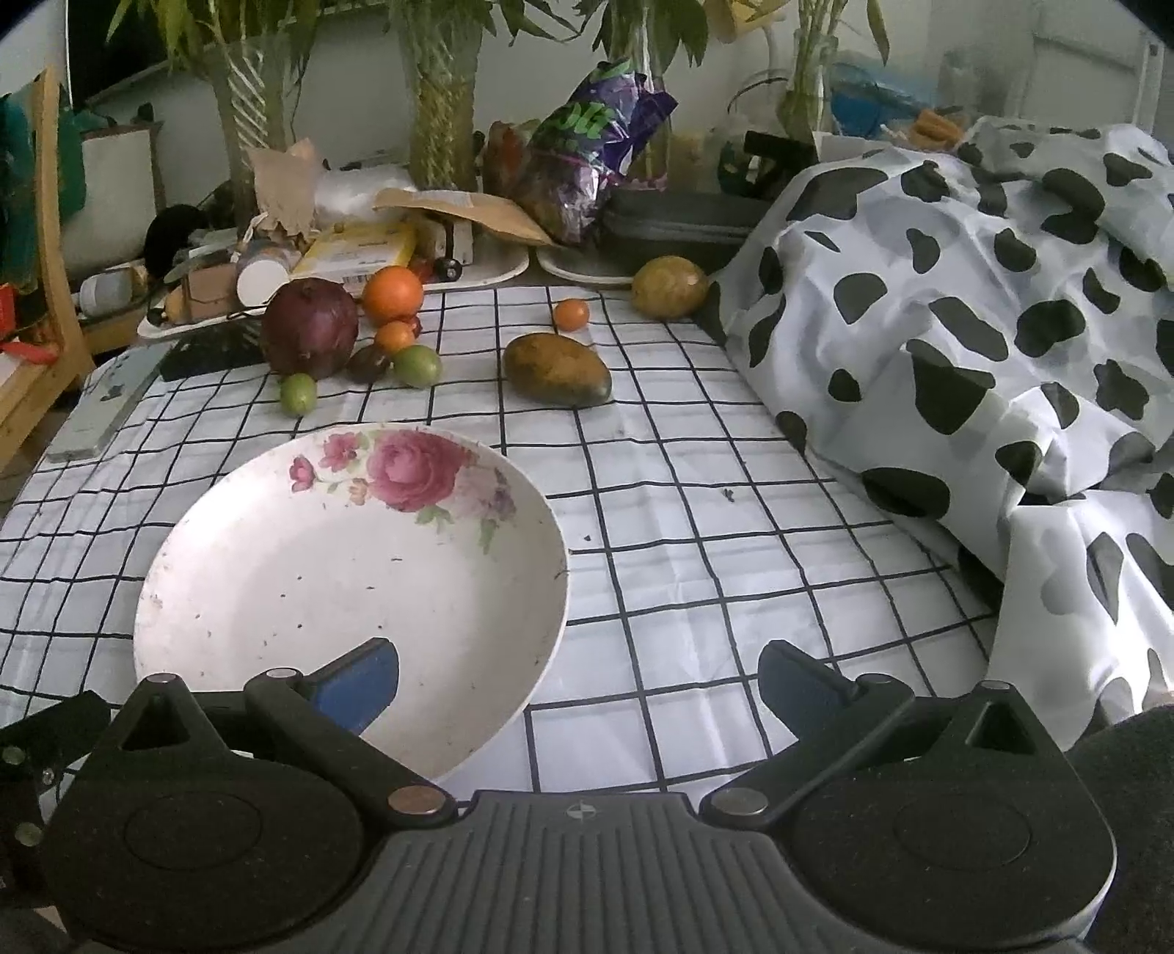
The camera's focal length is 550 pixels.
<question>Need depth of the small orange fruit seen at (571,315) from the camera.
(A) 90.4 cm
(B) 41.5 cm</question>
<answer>(B) 41.5 cm</answer>
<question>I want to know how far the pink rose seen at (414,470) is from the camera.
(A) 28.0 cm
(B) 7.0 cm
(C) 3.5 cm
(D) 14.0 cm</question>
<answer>(A) 28.0 cm</answer>
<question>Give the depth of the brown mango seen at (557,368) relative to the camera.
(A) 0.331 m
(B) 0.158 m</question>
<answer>(A) 0.331 m</answer>
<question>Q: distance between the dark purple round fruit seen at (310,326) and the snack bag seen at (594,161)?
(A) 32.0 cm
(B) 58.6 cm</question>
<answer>(A) 32.0 cm</answer>
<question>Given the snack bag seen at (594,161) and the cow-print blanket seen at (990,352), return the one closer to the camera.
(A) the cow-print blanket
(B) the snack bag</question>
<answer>(A) the cow-print blanket</answer>
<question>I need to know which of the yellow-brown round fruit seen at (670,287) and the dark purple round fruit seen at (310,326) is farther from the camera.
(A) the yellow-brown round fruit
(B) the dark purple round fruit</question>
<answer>(A) the yellow-brown round fruit</answer>
